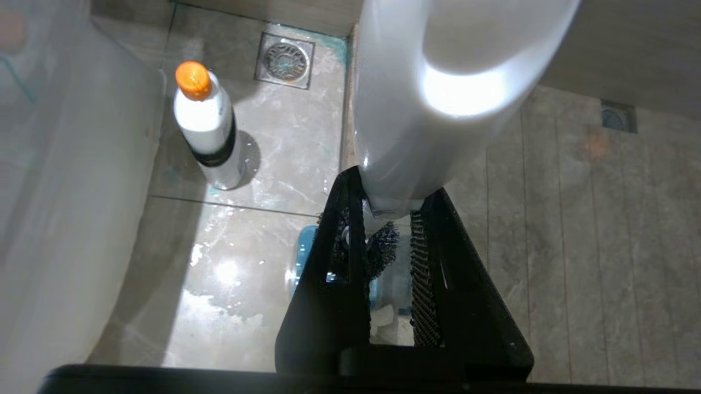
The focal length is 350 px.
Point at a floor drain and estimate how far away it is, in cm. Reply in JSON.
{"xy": [284, 60], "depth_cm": 67.4}
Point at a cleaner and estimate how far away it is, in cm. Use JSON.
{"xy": [208, 126], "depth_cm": 38.3}
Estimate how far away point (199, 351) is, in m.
0.538
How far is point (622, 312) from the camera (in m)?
0.684
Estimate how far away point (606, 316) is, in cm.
67.4
